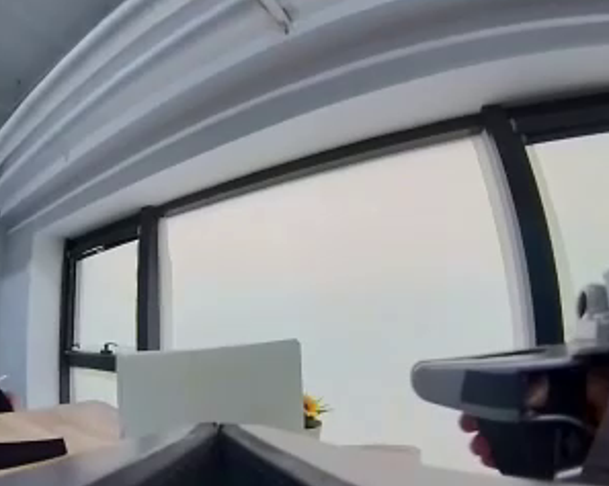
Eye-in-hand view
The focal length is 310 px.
What's the depth of the point at (333, 265) in this frame? Answer in a sentence. Seen from the camera, the point at (333, 265) lies at a depth of 130 cm.
Is the point at (93, 183) nearer to the camera than the point at (437, 450), or the other way round? Answer in a sentence. Comparing the point at (437, 450) with the point at (93, 183), the nearer to the camera is the point at (437, 450).
At what distance from the camera does the point at (398, 222) appear? Answer in a sentence. The point at (398, 222) is at a depth of 125 cm.
For this image, determine the depth of the point at (136, 50). Answer in a sentence. In this image, the depth of the point at (136, 50) is roughly 94 cm.
